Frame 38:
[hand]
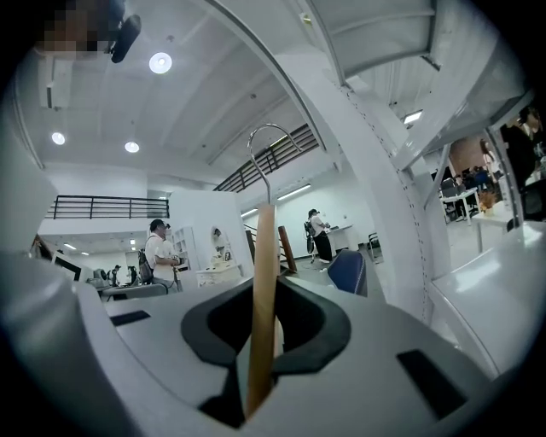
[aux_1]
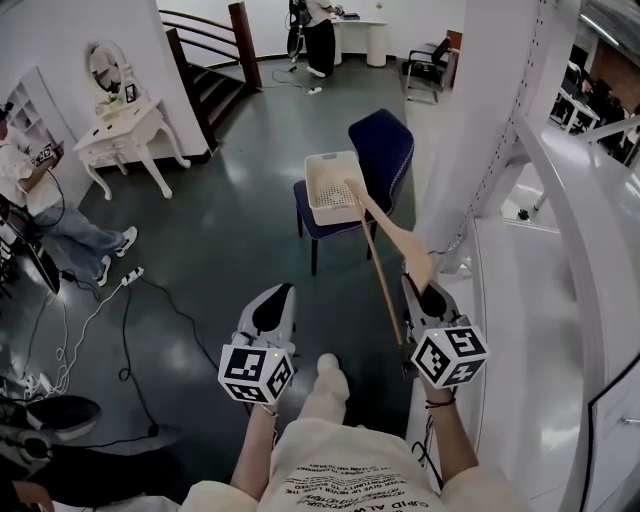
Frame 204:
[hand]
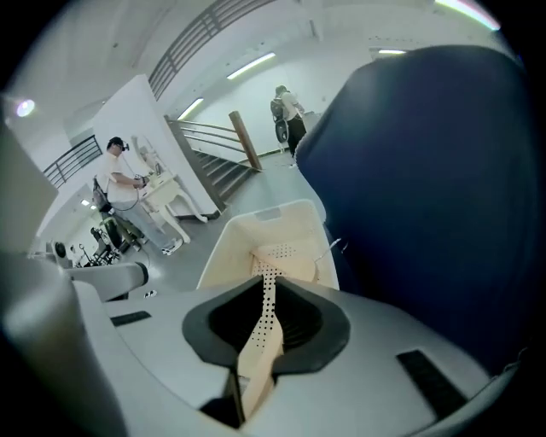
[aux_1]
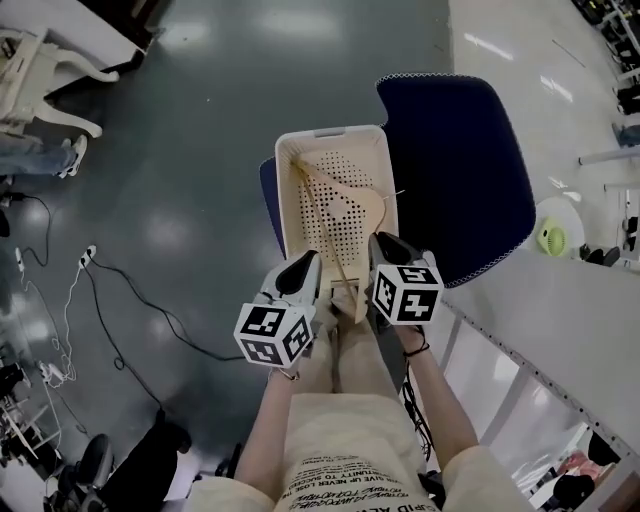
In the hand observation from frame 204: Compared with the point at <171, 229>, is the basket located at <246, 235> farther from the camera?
no

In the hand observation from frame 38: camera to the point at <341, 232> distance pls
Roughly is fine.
It's roughly 3.5 m from the lens.

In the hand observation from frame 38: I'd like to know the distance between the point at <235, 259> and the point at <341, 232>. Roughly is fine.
Straight line: 3.0 m.

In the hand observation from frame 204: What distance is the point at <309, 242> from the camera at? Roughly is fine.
About 0.4 m.

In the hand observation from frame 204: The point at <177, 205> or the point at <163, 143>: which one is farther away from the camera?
That would be the point at <177, 205>.

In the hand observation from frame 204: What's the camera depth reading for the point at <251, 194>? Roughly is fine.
Its depth is about 1.9 m.

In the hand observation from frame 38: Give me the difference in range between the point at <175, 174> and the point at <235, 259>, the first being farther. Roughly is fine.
Just about 2.9 m.

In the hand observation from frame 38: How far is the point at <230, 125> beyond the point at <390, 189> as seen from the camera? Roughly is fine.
The point at <230, 125> sits 4.3 m further back.

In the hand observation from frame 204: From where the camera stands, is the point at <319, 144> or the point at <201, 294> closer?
The nearer one is the point at <201, 294>.

